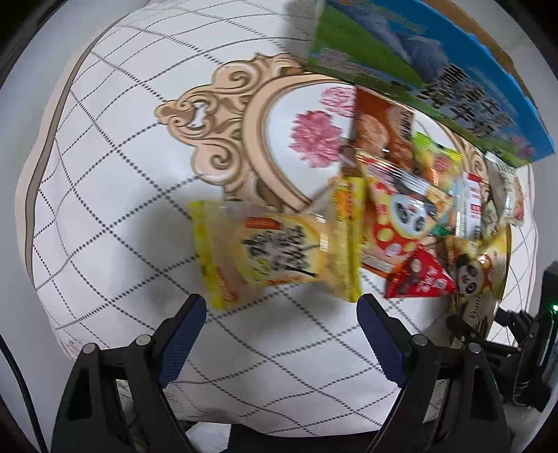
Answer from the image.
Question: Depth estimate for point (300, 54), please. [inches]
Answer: Around 4.9 in

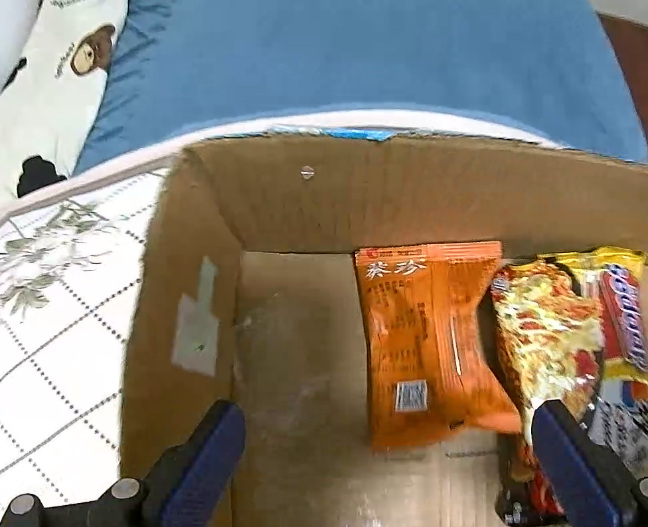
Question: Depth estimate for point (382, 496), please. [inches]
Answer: Around 7.6 in

